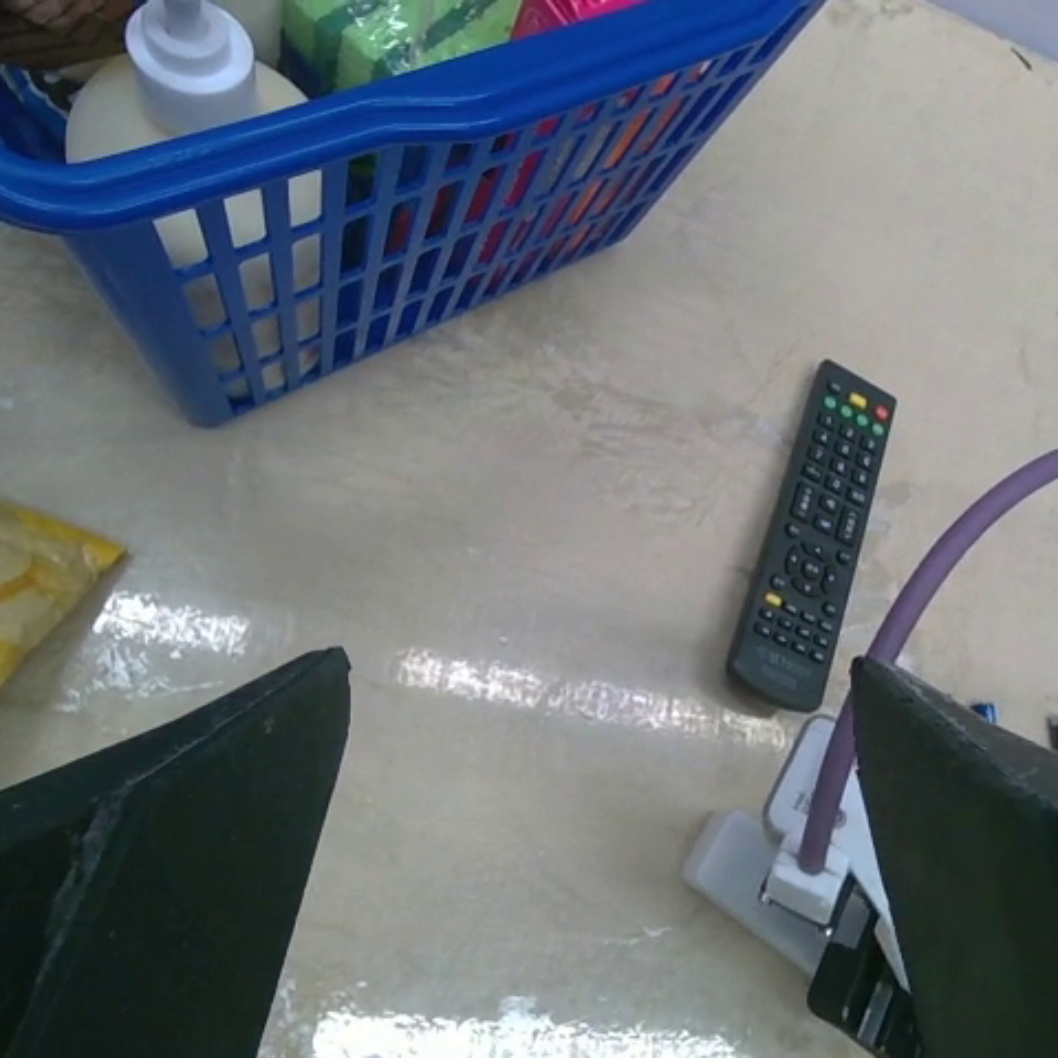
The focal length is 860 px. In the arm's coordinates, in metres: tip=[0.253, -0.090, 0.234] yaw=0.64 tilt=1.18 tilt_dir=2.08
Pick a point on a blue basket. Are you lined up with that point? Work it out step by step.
Blue basket: pixel (481, 170)
Spot straight below the gripper: (440, 759)
Gap right in the image: about -0.018 m (measured parallel to the ground, though from here the point appears right of the landing spot)
Gap up in the image: about 0.165 m
Image right, in the arm's axes = (cos(yaw), sin(yaw)) = (cos(0.64), sin(0.64)) = (0.802, 0.597)
Image up, in the arm's axes = (-sin(yaw), cos(yaw)) = (-0.597, 0.802)
Move = gap right * image right + gap up * image up = -0.018 * (0.802, 0.597) + 0.165 * (-0.597, 0.802) = (-0.113, 0.122) m
Target = tip + move = (0.253, -0.090) + (-0.113, 0.122) = (0.140, 0.032) m
Length of the move = sqrt((-0.113)^2 + 0.122^2) = 0.166 m
Lined up (within 0.02 m)? 0.166 >= 0.02, so no
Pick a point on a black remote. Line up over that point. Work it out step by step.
Black remote: pixel (790, 627)
Spot straight below the gripper: (440, 759)
Gap right in the image: about 0.148 m
Gap up in the image: about 0.060 m
Image right, in the arm's axes = (cos(yaw), sin(yaw)) = (cos(0.64), sin(0.64)) = (0.802, 0.597)
Image up, in the arm's axes = (-sin(yaw), cos(yaw)) = (-0.597, 0.802)
Move = gap right * image right + gap up * image up = 0.148 * (0.802, 0.597) + 0.060 * (-0.597, 0.802) = (0.083, 0.136) m
Target = tip + move = (0.253, -0.090) + (0.083, 0.136) = (0.336, 0.046) m
Length of the move = sqrt(0.083^2 + 0.136^2) = 0.159 m
Lined up to begin with (within 0.02 m)? 0.159 >= 0.02, so no
